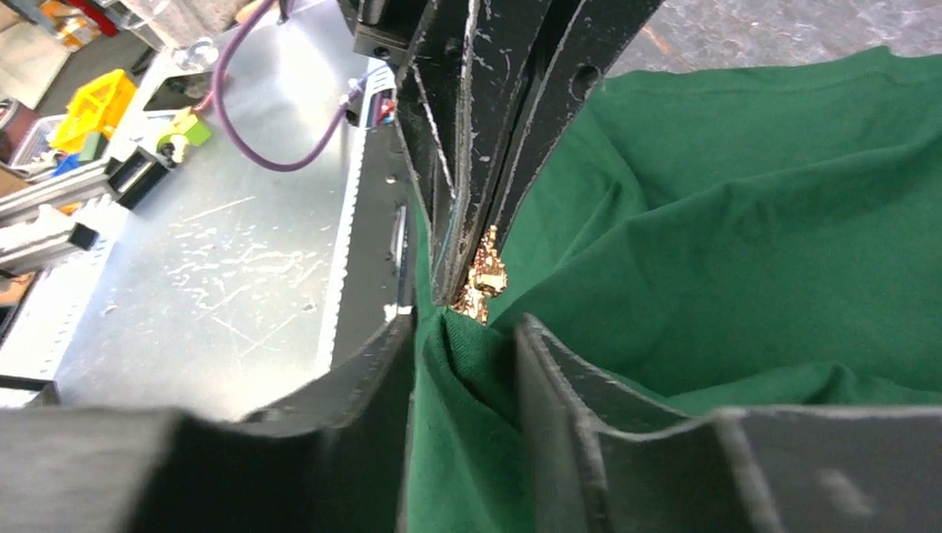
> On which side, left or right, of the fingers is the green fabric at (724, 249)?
That's right.
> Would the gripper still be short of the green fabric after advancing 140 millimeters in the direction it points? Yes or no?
No
